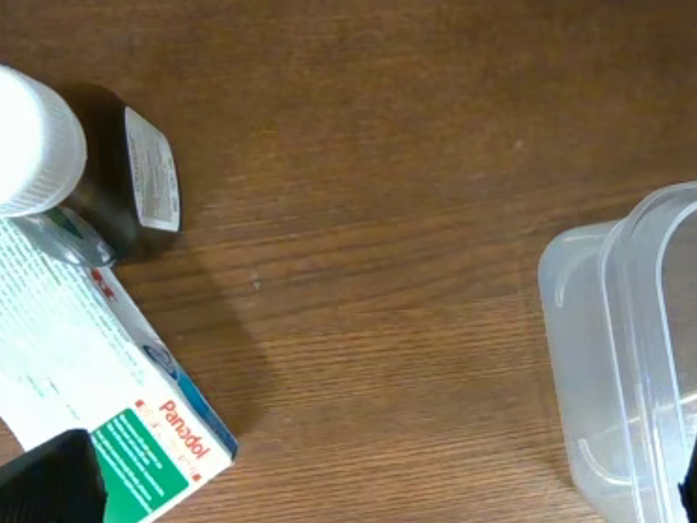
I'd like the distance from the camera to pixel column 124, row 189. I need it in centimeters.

roughly 17 cm

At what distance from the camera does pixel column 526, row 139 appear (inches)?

roughly 9 in

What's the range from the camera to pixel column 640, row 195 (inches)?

roughly 10 in

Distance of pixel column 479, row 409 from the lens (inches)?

roughly 9 in

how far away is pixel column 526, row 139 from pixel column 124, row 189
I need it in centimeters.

roughly 15 cm

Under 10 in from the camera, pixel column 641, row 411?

yes

